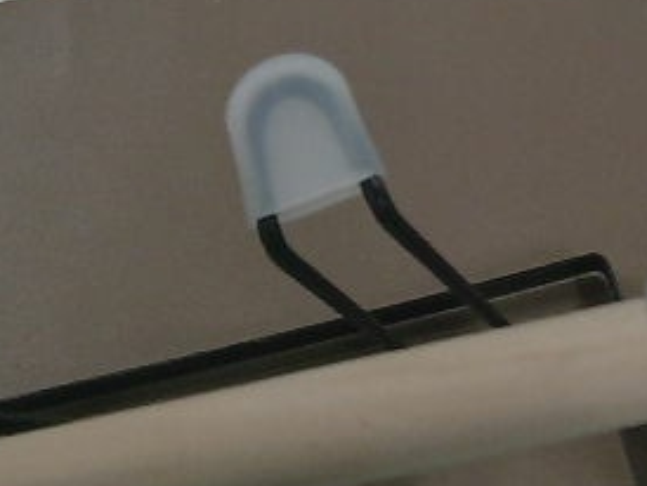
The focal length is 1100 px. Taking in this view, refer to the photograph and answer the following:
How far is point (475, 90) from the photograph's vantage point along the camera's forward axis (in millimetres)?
339

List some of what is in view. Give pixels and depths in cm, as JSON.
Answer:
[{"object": "wooden dowel", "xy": [237, 442], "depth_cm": 12.9}]

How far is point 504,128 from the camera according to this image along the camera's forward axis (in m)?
0.333

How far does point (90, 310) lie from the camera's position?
351 millimetres

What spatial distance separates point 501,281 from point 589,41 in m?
0.084

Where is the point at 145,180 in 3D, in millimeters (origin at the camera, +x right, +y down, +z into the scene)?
(-56, -20, 361)

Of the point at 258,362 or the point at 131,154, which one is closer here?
the point at 258,362

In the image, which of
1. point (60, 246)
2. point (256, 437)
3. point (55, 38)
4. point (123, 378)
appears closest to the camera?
point (256, 437)

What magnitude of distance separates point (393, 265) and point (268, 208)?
0.169m

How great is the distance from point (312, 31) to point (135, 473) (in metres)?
0.252

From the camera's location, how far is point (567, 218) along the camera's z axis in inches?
12.51

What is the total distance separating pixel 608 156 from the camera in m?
0.320

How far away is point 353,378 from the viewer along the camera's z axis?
0.128m

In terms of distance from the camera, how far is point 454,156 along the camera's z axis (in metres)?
0.334

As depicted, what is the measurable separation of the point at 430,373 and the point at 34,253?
0.259 meters

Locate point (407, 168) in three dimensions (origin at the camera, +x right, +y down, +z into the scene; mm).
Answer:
(26, -23, 337)

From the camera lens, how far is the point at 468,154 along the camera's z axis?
13.12 inches

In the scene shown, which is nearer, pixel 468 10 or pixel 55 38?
pixel 468 10
